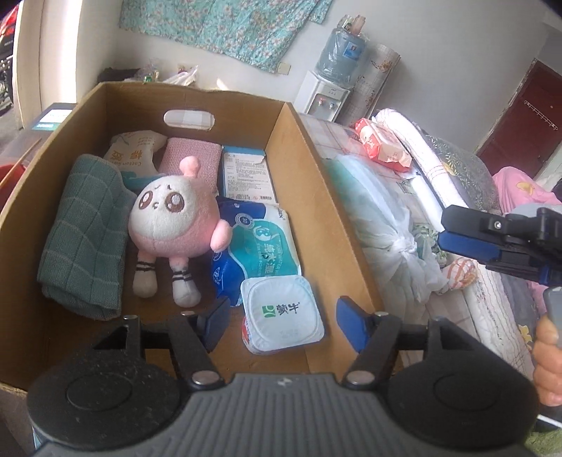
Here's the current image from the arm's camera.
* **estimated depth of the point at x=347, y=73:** 145.0 centimeters
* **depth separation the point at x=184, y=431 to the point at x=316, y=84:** 147.2 centimeters
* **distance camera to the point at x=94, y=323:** 17.3 centimeters
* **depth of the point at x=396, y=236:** 27.8 centimeters
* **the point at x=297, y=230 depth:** 27.1 centimeters
